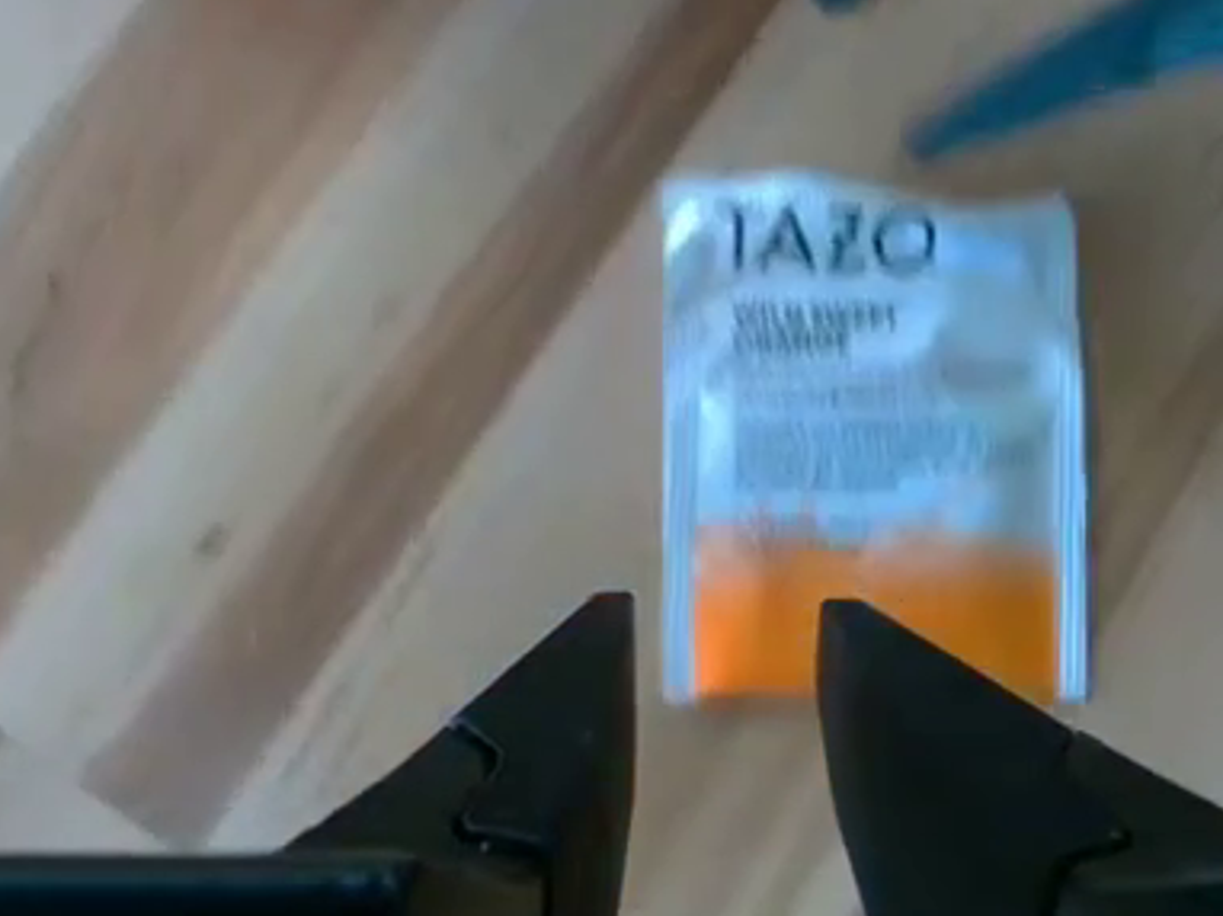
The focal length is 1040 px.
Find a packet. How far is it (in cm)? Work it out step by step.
Position in the image: (875, 369)
Opposite edges: (669, 440), (1085, 437)
Apparent size = √((1085 - 669)² + (440 - 437)²) = 416 px
Real size ≈ 6.7 cm
Depth = focal length · real size / apparent size = 1040 · 6.7 / 416 = 16.8 cm
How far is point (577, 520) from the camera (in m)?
0.16
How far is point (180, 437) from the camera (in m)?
0.16
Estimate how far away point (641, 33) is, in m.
0.17
